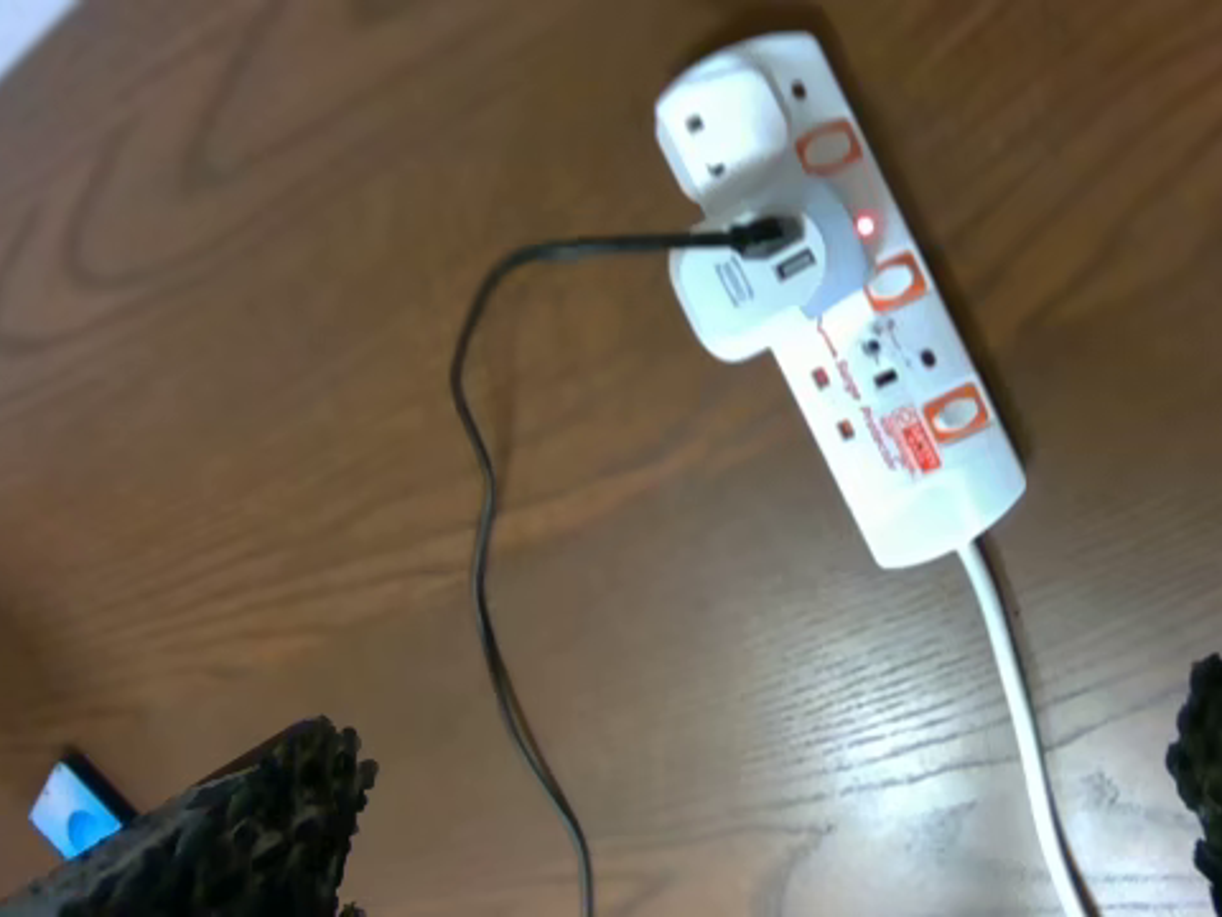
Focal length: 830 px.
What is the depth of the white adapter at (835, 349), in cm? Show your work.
Physical span ≈ 20.2 cm
Endpoints: (697, 65), (936, 555)
Span in pixels = √((936 - 697)² + (555 - 65)²) = 545 px
Depth = focal length × physical span / span in pixels = 830 × 20.2 / 545 = 30.8 cm
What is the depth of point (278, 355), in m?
0.425
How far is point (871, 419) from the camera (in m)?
0.312
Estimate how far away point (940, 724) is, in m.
0.358
